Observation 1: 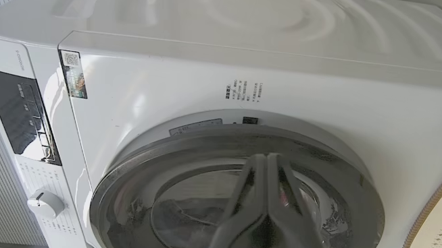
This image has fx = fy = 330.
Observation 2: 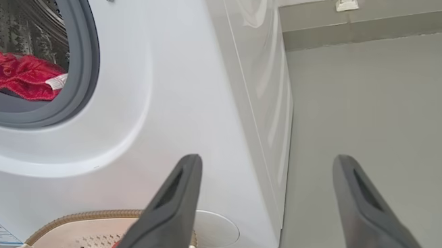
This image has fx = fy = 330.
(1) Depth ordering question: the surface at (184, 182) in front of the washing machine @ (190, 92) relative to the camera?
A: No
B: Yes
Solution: B
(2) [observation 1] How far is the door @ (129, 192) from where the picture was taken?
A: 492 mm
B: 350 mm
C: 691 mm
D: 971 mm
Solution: A
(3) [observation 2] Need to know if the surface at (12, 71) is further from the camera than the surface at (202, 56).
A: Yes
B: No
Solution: A
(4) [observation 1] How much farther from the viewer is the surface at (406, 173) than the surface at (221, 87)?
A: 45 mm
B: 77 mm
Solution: B
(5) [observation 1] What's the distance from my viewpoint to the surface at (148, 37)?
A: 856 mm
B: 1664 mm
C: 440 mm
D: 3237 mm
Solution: C
